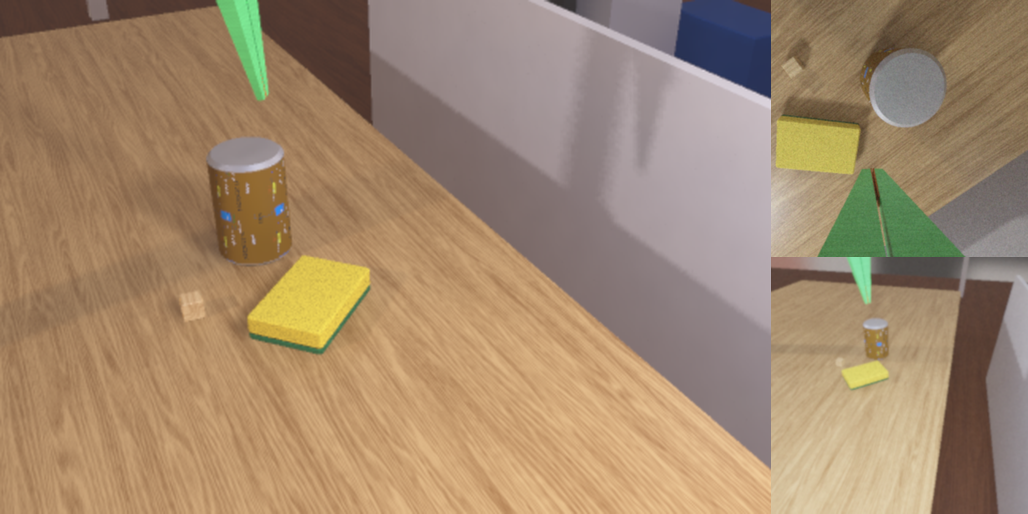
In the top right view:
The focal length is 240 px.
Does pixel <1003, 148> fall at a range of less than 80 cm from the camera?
yes

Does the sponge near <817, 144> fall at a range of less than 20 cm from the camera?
no

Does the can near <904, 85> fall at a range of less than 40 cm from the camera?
yes

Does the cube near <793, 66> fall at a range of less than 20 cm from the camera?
no

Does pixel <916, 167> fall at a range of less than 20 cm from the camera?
no

